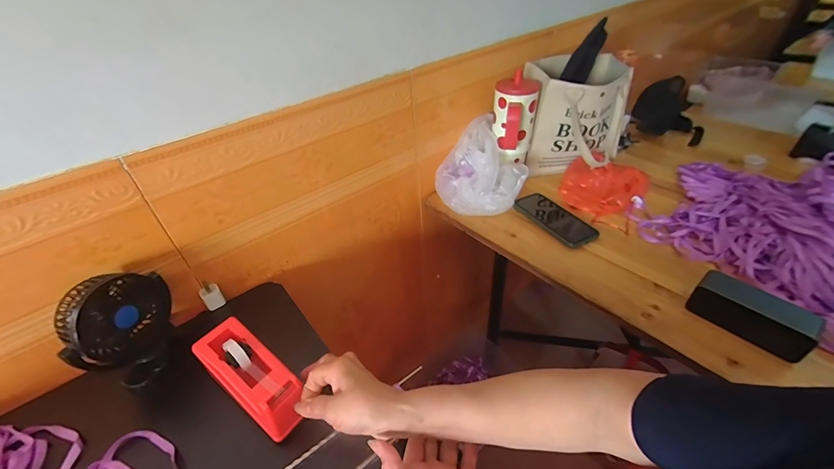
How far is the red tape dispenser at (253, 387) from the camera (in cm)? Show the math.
Edges: (211, 329), (299, 423)
Physical size: about 15.3 cm
Apparent size = sqrt((299 - 211)^2 + (423 - 329)^2) = 129 px
Focal length: about 360 px
Distance = focal length * physical size / apparent size = 360 * 15.3 / 129 = 42.7 cm
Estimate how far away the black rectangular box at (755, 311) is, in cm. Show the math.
Edges: (696, 286), (816, 345)
Physical size: about 18.2 cm
Apparent size = sqrt((816 - 696)^2 + (345 - 286)^2) = 134 px
Distance = focal length * physical size / apparent size = 360 * 18.2 / 134 = 48.9 cm
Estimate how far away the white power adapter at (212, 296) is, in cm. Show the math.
Edges: (203, 282), (219, 308)
Physical size: about 4.8 cm
Apparent size = sqrt((219 - 203)^2 + (308 - 282)^2) = 31 px
Distance = focal length * physical size / apparent size = 360 * 4.8 / 31 = 55.7 cm
